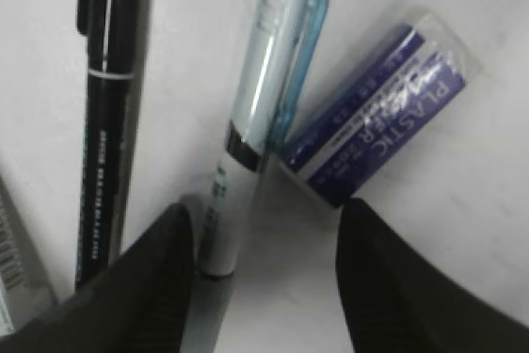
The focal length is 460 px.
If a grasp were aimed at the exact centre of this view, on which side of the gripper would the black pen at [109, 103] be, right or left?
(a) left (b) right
(a) left
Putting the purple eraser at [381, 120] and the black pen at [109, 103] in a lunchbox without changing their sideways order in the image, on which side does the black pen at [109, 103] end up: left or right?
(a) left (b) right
(a) left
